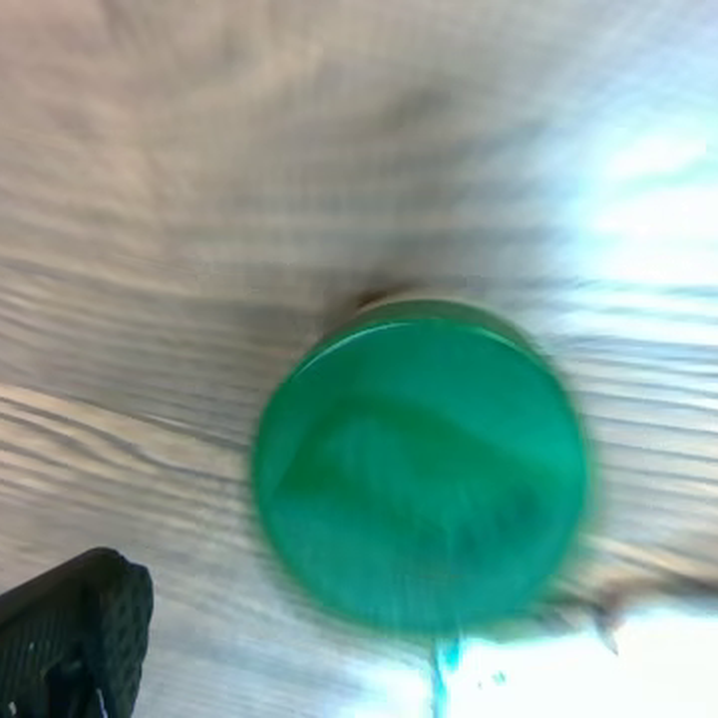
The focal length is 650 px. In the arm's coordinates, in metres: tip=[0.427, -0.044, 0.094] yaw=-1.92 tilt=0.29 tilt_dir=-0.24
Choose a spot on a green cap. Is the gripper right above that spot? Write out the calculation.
Green cap: pixel (421, 455)
Going straight down, the gripper lands at: (451, 527)
Error right in the picture ≈ -0.006 m
Error up in the picture ≈ 0.013 m
Picture right, in the arm's axes = (cos(yaw), sin(yaw)) = (cos(-1.92), sin(-1.92)) = (-0.342, -0.940)
Picture up, in the arm's axes = (-sin(yaw), cos(yaw)) = (0.940, -0.342)
Move = error right × picture right + error up × picture up = -0.006 × (-0.342, -0.940) + 0.013 × (0.940, -0.342) = (0.014, 0.001) m
Target = tip + move = (0.427, -0.044) + (0.014, 0.001) = (0.441, -0.043) m
Distance to move = √(0.014² + 0.001²) = 0.014 m
Lined up (within 0.02 m)? 0.014 < 0.02, so yes
